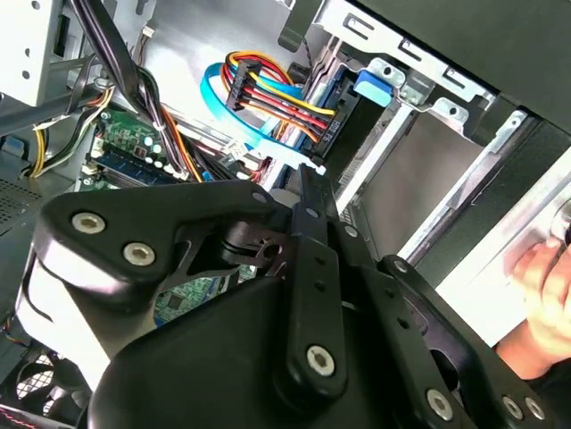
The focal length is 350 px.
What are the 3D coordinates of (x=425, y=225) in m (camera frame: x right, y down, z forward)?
(0.071, 0.007, 0.177)

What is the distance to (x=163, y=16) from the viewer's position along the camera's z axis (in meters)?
0.286

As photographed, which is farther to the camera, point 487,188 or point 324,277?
point 487,188

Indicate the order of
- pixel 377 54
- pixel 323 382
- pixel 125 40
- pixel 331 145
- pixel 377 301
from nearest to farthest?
pixel 323 382 < pixel 377 301 < pixel 377 54 < pixel 331 145 < pixel 125 40

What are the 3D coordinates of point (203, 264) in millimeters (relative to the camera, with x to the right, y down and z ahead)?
(-25, 16, 110)

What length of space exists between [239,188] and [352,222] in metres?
0.212

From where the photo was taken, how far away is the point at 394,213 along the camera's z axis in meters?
0.263

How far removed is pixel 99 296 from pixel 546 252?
0.411 meters

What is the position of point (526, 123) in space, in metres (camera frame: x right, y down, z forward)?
(0.104, -0.038, 0.149)

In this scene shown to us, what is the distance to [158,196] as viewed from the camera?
9.0 cm

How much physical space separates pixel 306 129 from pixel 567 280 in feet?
1.061

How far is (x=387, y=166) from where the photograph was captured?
0.317 m

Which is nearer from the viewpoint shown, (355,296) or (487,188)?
(355,296)

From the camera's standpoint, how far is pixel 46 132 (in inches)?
11.69

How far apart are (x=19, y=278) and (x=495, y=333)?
0.534 m

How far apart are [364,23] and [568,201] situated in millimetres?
338

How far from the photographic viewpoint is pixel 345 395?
68 mm

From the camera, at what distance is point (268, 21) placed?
0.932 feet

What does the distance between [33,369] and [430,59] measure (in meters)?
0.403

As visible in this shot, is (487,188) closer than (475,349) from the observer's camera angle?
No

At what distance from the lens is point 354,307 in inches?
3.77

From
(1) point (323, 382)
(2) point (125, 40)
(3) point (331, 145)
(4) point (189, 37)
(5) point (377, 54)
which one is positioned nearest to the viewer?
(1) point (323, 382)

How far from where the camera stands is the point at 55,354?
1.122 feet
